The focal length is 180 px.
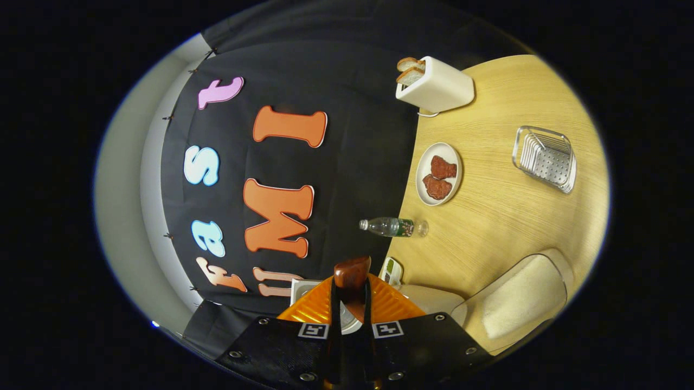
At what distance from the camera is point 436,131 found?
0.504 m

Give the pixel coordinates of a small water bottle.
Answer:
[393, 226]

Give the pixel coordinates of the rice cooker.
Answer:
(428,298)

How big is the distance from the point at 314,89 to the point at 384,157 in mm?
433

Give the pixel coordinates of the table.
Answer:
[488, 227]

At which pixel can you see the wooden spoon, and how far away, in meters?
(352, 272), 0.107 meters

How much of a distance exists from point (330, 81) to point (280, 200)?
59.0cm

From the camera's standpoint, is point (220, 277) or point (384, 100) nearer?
point (384, 100)

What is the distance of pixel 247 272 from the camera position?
732mm

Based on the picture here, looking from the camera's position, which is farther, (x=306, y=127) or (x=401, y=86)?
(x=306, y=127)

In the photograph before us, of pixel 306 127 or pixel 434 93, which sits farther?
pixel 306 127

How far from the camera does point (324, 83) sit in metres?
0.552

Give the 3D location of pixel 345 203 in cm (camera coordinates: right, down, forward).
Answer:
(-1.5, 2.0, 71.0)

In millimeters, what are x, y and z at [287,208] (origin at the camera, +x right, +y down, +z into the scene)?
(-248, 42, 669)

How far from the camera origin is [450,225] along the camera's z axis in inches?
16.40

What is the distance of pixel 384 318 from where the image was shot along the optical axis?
2.66 inches

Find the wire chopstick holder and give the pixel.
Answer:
(545, 160)

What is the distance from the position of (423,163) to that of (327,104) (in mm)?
441

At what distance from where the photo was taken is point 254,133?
0.569 m

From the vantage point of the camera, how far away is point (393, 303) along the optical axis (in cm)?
8.2

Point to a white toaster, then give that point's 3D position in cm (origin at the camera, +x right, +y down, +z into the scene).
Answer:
[434, 84], at (19.6, -30.0, 28.0)

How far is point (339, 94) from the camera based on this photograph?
1.893ft

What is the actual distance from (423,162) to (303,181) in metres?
0.448
